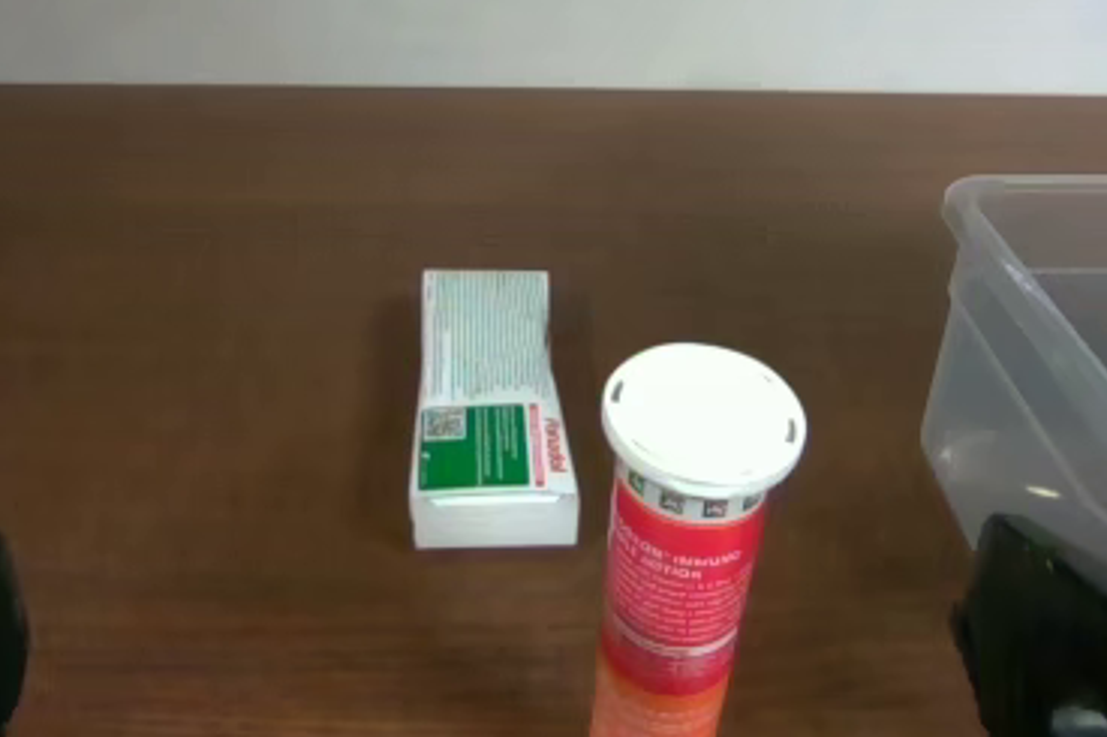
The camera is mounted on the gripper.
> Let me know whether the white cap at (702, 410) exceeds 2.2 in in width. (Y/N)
N
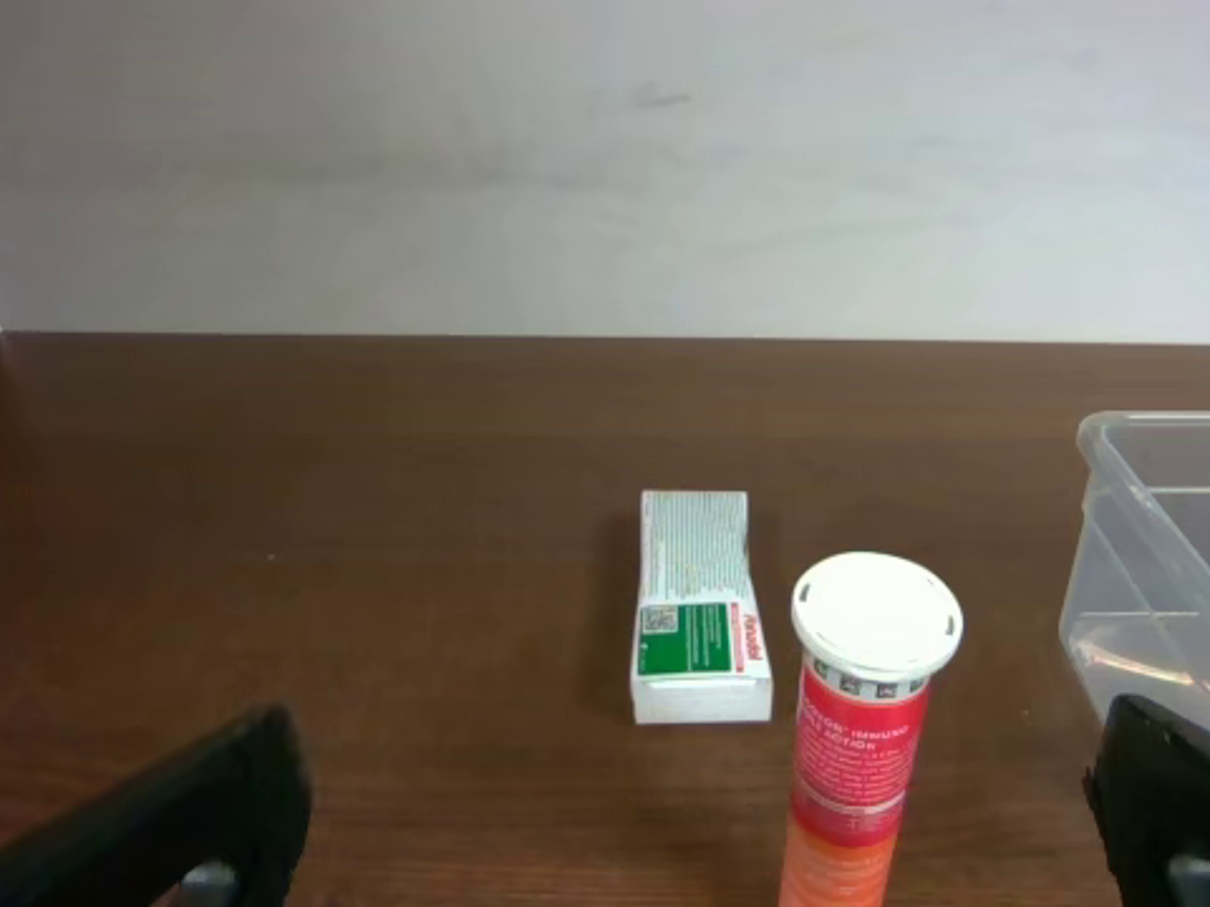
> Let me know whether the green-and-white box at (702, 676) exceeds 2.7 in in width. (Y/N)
N
